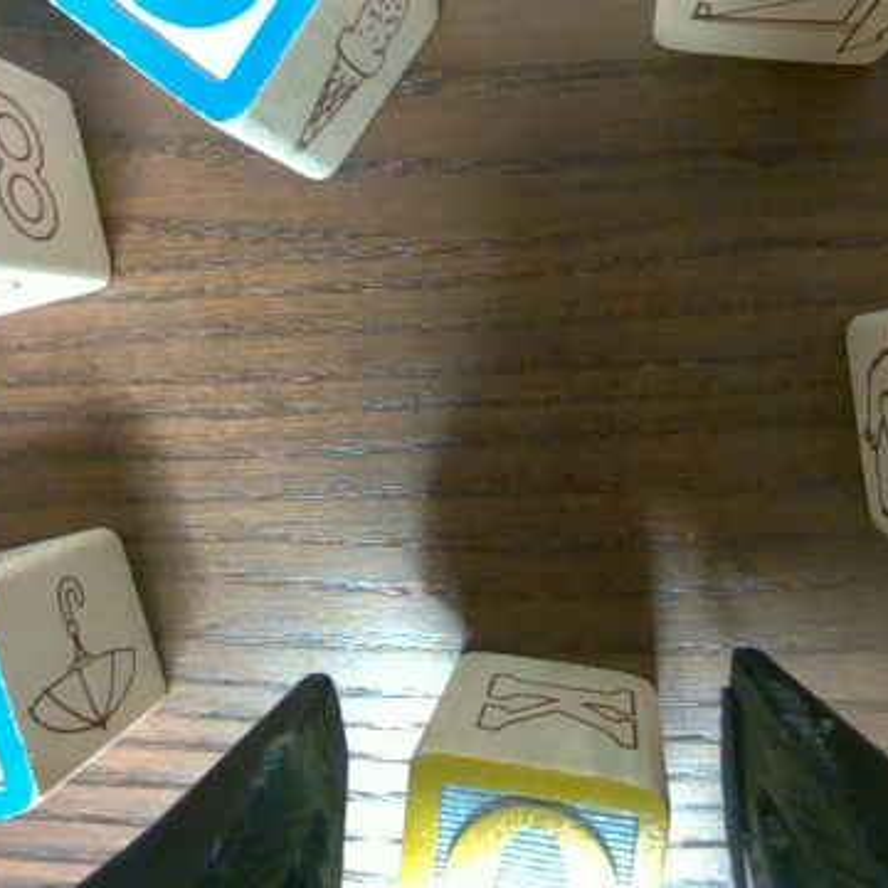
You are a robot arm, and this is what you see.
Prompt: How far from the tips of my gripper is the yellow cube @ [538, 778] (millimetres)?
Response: ~7 millimetres

